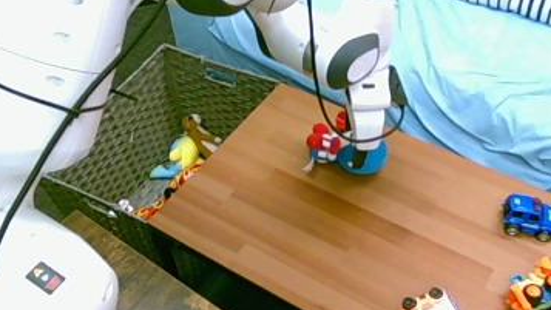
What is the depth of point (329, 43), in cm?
87.0
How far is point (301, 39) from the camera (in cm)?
88.9
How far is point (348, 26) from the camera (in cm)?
87.7
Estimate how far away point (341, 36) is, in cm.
87.1
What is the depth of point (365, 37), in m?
0.882
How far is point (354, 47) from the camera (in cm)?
86.7
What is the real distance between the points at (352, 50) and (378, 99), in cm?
12.7
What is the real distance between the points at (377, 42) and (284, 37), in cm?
13.6
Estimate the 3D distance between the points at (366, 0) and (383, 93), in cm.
15.7
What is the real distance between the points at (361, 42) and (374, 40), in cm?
2.6
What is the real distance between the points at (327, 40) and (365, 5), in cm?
7.7
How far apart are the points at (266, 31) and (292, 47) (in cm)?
4.4
